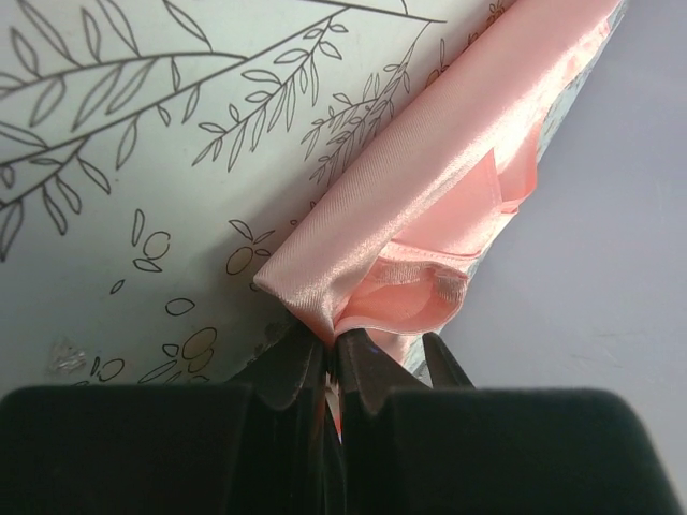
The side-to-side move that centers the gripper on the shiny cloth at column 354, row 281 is 0.7 cm right.
